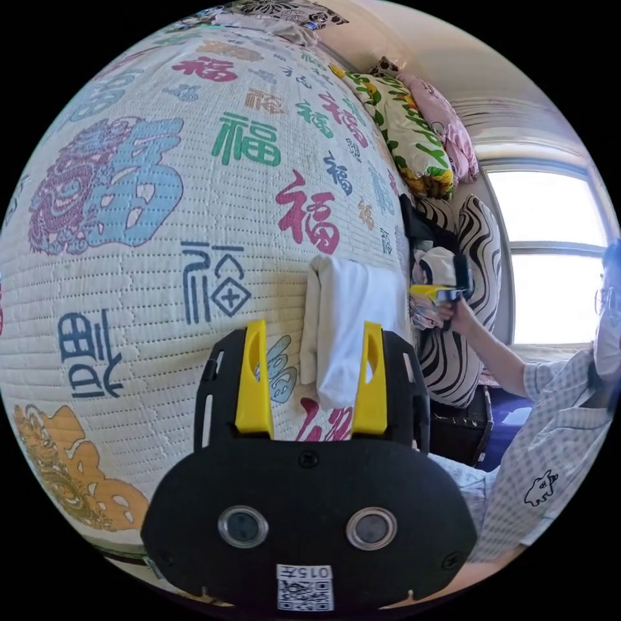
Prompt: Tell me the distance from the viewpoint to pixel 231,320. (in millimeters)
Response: 149 millimeters.

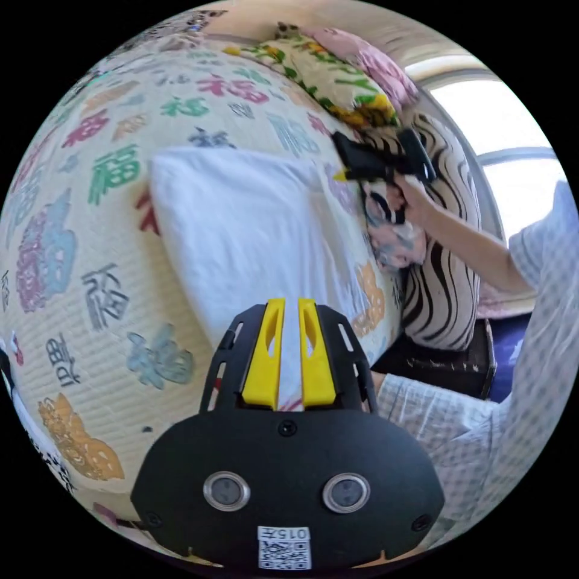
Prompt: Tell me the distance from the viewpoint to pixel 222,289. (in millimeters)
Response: 200 millimeters.

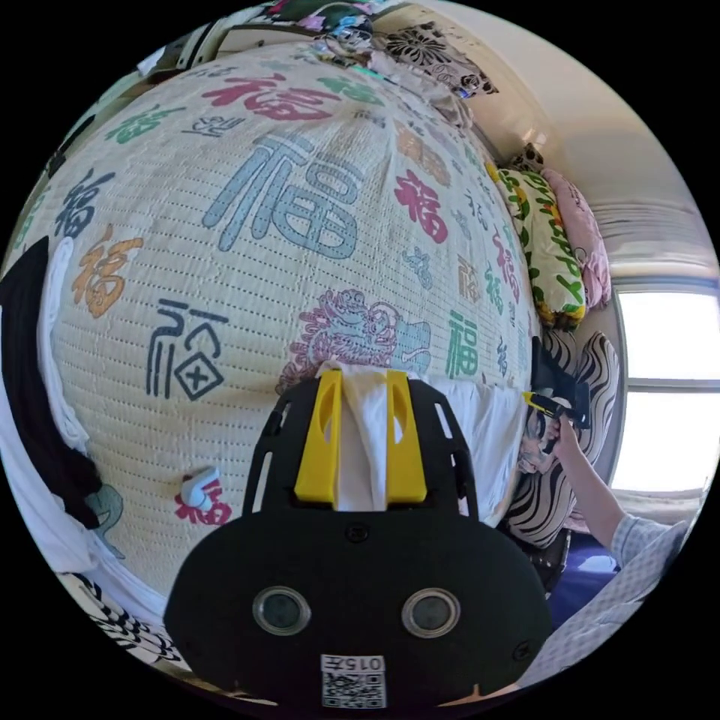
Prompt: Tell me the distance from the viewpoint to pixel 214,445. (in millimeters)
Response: 122 millimeters.

